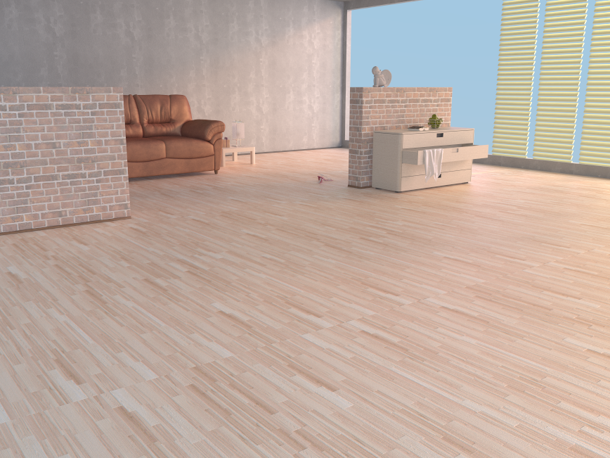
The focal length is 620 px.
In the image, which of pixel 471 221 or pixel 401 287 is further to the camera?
pixel 471 221

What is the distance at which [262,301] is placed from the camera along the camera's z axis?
3.16m

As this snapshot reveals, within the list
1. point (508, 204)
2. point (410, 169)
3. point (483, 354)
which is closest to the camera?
point (483, 354)

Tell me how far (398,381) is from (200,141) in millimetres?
5723

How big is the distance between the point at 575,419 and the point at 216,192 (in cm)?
484

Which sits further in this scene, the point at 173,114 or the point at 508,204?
the point at 173,114

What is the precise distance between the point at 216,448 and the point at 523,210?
433cm

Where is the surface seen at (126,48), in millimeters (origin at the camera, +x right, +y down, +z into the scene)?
(-2449, -2462, 8532)

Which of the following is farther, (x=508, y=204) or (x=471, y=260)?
(x=508, y=204)

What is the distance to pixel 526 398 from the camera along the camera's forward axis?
2.18 metres

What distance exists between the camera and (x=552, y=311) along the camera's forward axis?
303 cm

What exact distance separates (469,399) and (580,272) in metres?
1.86

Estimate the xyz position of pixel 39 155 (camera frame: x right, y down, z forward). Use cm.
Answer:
(-197, -55, 462)

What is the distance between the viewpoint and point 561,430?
1.98 metres

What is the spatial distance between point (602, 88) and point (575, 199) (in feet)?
6.92

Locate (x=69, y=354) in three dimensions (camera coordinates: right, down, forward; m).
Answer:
(-0.95, 0.51, 2.52)

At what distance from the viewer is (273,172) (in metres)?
7.91

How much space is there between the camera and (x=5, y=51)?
7.63 meters

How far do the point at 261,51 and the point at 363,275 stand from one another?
7.02 metres

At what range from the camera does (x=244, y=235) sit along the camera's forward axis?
4569 millimetres

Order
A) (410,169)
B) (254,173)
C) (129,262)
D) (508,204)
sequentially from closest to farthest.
1. (129,262)
2. (508,204)
3. (410,169)
4. (254,173)

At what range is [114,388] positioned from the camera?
7.35ft

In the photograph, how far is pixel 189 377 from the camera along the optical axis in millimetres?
2328
